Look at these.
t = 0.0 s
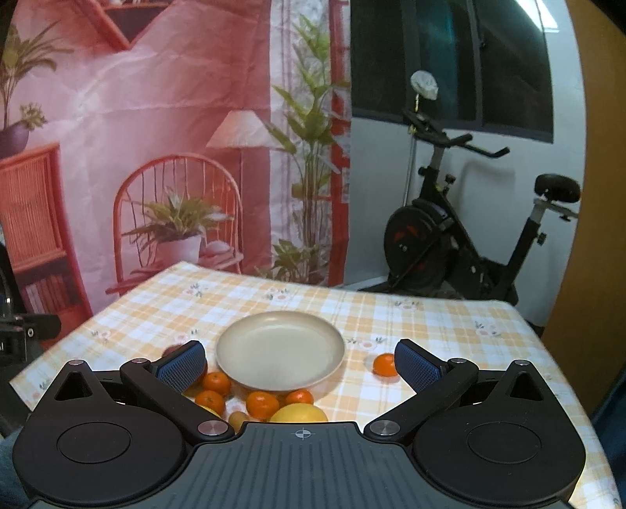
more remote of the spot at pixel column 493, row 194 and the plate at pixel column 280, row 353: the spot at pixel column 493, row 194
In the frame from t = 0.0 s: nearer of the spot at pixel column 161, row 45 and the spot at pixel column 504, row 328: the spot at pixel column 504, row 328
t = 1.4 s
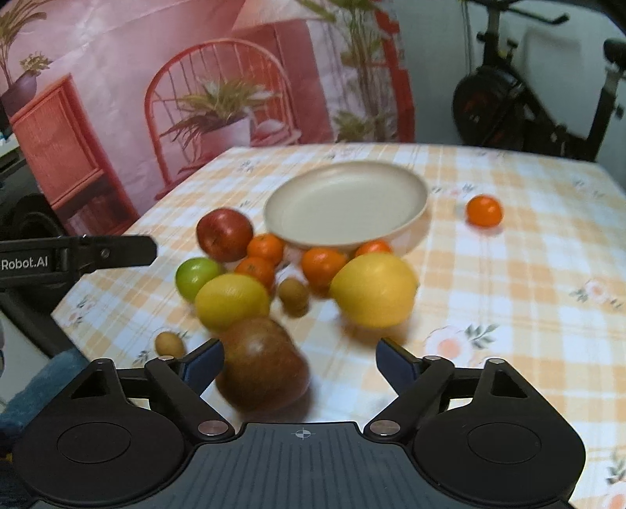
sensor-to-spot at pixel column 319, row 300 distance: 0.26 m
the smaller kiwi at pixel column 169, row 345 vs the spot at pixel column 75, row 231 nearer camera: the smaller kiwi at pixel column 169, row 345
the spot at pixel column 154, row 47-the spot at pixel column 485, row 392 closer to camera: the spot at pixel column 485, row 392
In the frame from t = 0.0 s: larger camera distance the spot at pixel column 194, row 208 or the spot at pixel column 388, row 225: the spot at pixel column 388, row 225
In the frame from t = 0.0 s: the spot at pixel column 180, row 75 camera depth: 0.63 m
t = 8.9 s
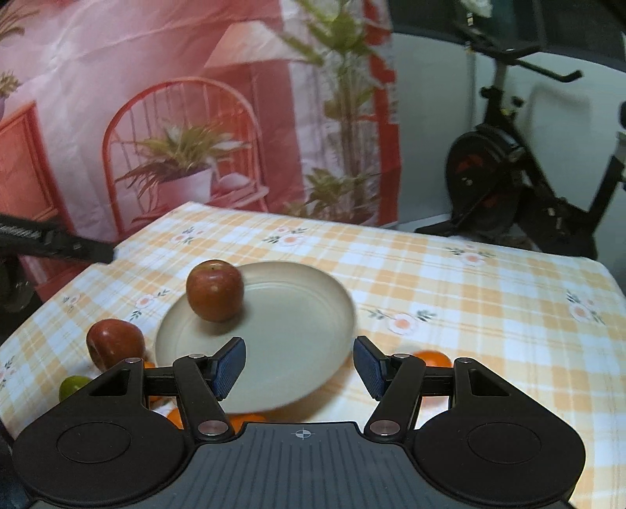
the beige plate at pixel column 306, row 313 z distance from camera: 0.30 m
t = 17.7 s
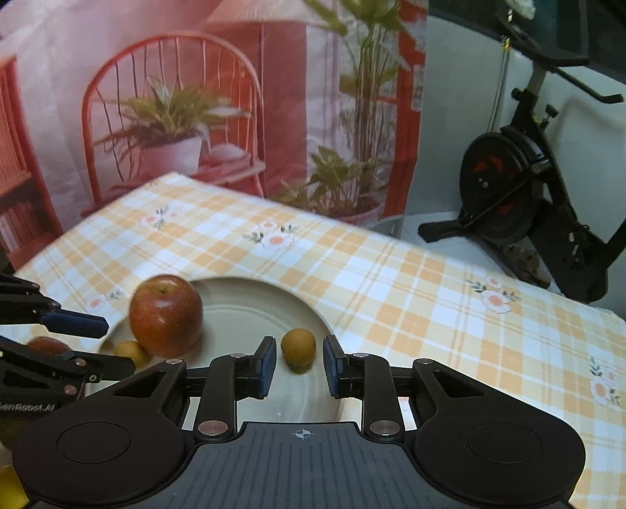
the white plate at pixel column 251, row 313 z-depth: 0.25 m
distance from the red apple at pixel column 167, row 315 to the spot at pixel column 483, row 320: 0.28 m
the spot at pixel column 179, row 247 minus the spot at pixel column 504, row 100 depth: -0.63 m
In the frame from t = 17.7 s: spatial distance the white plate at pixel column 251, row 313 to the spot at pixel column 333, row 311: 0.08 m
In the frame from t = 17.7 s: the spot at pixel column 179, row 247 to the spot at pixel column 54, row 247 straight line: 0.26 m
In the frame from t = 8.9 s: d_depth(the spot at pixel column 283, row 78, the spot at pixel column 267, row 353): 0.38 m
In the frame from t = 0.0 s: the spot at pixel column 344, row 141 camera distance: 1.08 m
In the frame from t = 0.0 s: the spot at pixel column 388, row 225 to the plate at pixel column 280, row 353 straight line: 1.35 m
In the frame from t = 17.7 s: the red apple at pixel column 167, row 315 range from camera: 0.19 m
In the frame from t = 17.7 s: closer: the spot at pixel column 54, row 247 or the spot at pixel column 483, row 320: the spot at pixel column 483, row 320
